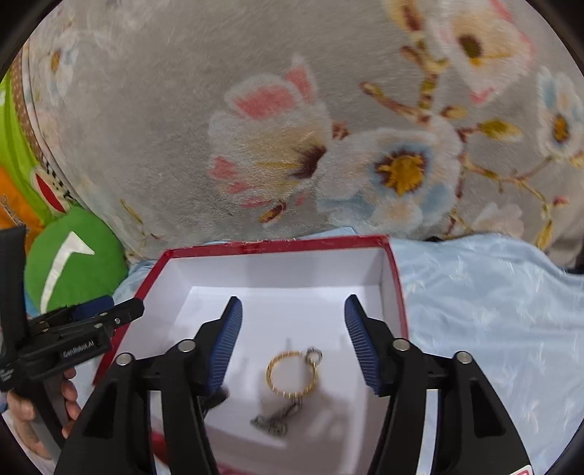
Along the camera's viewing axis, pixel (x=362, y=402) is 18.4 cm out.
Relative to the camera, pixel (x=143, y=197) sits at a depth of 33.4 cm.
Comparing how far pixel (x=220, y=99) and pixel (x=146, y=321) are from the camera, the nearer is pixel (x=220, y=99).
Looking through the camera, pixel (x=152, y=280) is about 28.6 cm away.
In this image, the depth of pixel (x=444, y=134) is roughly 20.2 cm.
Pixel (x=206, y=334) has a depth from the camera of 8.2 cm.
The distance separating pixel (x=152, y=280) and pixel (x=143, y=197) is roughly 15.6 cm.
